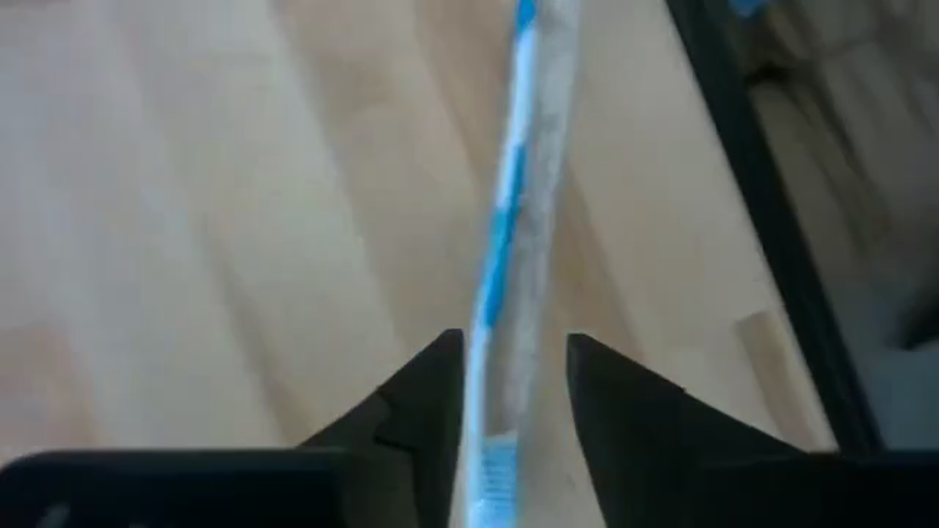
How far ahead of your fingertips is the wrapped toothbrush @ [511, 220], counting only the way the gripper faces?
Roughly 10.3 cm.
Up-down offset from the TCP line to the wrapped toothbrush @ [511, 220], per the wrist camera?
Up by 0.5 cm.
